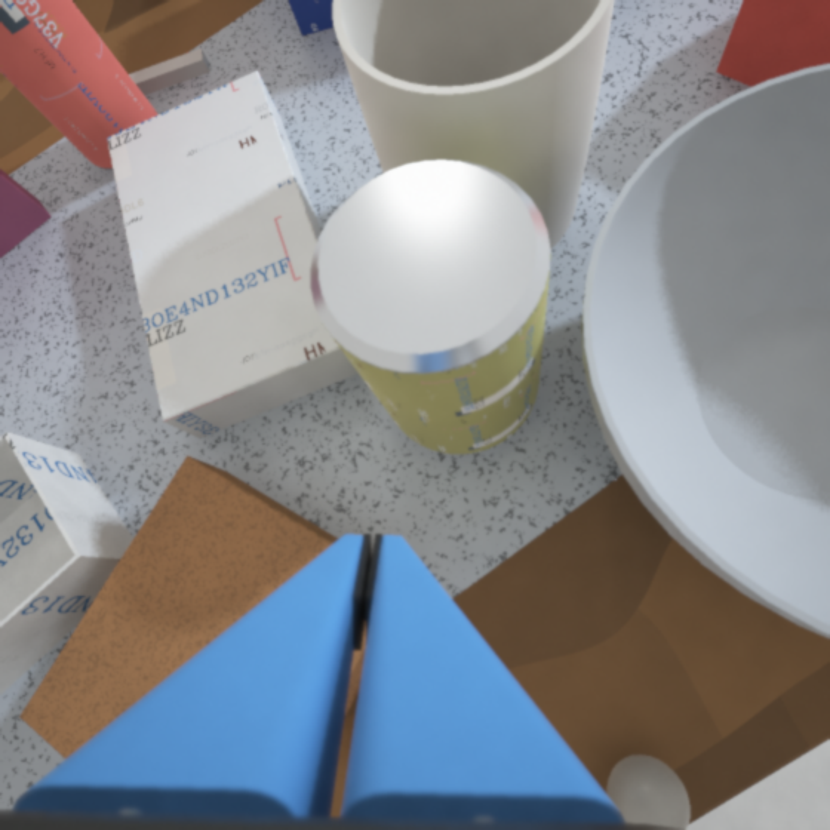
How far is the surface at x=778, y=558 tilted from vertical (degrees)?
46°
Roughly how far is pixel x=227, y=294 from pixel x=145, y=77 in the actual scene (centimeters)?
20.5 centimeters
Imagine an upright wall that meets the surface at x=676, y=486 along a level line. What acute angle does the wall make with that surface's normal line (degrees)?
45°
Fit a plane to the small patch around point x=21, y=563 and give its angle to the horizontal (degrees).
0°
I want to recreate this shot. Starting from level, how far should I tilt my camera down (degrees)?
70°
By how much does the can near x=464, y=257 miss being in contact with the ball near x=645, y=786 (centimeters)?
12.7 centimeters
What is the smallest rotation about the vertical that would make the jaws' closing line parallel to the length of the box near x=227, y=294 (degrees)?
69°
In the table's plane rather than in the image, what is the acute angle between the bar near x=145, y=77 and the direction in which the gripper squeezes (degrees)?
14°
